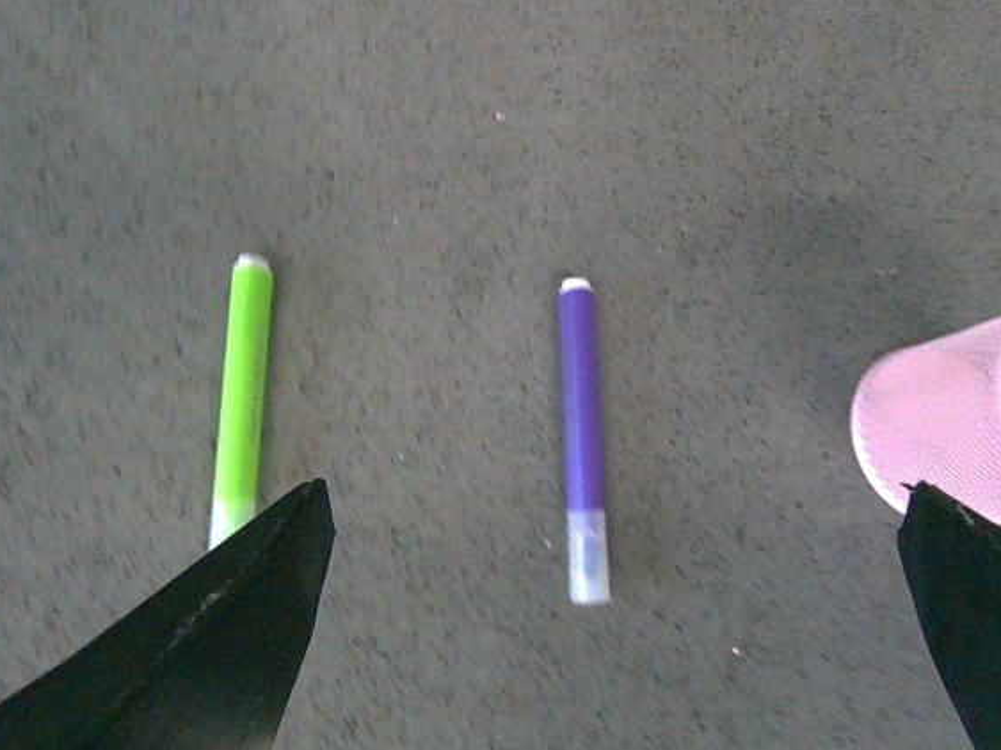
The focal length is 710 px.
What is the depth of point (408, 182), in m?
0.32
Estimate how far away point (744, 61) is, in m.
0.36
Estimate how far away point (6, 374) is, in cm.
27.1
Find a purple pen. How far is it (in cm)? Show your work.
Pixel: (584, 404)
Edge pixels: (577, 277), (589, 604)
Size in pixels = √((589 − 577)² + (604 − 277)²) = 327 px
Real size ≈ 13.3 cm
Distance = focal length × real size ÷ size in pixels = 710 × 13.3 ÷ 327 = 28.9 cm
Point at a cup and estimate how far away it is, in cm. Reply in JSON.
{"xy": [973, 422], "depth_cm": 24.0}
